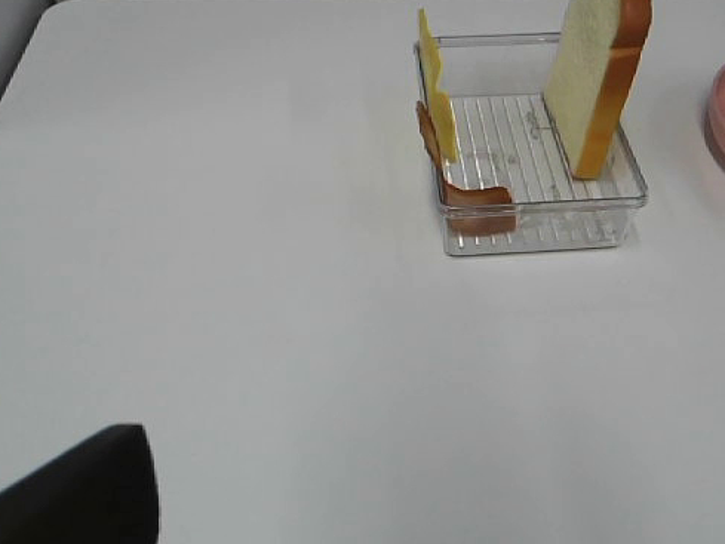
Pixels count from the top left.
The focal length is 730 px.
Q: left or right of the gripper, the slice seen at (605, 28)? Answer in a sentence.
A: Relative to my fingers, the slice seen at (605, 28) is on my right.
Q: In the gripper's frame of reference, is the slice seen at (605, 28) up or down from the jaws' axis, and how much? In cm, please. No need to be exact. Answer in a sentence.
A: In the gripper frame, the vertical correction needed to align with the slice seen at (605, 28) is 6 centimeters up.
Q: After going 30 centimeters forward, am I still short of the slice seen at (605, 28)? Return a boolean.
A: True
